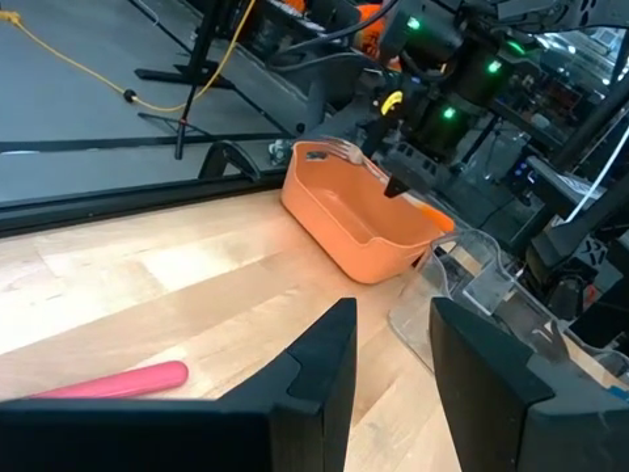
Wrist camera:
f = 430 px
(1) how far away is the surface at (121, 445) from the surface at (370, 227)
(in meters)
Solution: 0.600
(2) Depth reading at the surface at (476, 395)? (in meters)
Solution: 0.073
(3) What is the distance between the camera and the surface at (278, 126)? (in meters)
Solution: 3.053
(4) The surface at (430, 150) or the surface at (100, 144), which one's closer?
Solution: surface at (430, 150)
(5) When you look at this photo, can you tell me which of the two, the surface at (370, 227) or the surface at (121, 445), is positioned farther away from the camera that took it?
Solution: surface at (370, 227)
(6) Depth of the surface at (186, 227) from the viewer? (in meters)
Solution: 0.454
